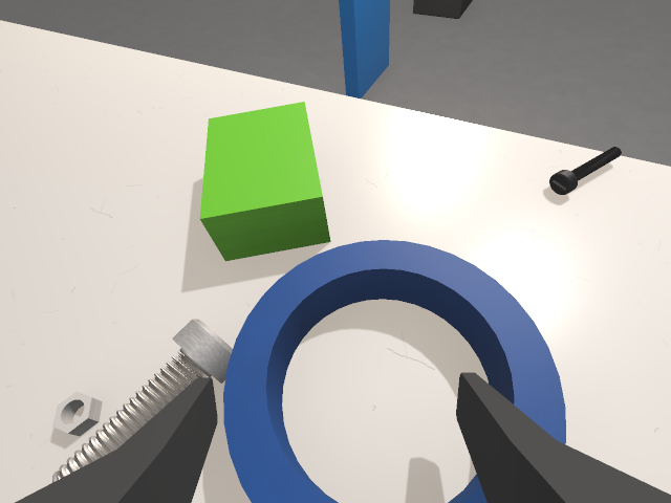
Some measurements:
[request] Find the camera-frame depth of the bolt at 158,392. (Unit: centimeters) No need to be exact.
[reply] Maybe 12 centimeters.
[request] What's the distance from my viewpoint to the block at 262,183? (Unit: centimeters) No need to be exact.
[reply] About 16 centimeters from the camera.
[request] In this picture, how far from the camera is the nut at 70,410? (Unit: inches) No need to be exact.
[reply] About 5 inches from the camera.
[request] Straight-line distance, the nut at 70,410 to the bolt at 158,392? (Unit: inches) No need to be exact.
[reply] Roughly 2 inches in a straight line.
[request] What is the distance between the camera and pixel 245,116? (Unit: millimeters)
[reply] Looks like 191 millimeters.
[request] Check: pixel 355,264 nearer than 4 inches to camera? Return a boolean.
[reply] false
